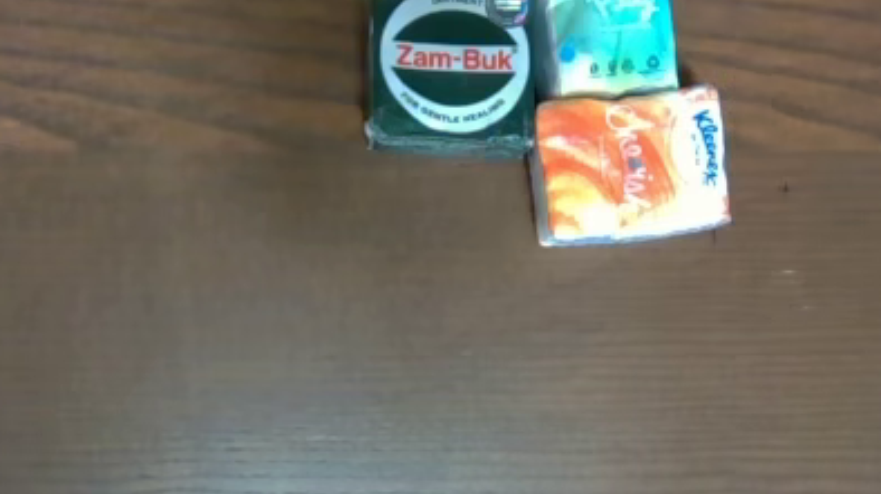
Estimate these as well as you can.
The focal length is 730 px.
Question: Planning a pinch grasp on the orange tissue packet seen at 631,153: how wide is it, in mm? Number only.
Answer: 74

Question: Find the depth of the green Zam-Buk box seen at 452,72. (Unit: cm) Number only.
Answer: 27.0

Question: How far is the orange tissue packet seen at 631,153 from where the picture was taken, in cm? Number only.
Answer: 27.3

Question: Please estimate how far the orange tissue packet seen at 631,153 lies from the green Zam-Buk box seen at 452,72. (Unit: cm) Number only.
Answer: 7.3

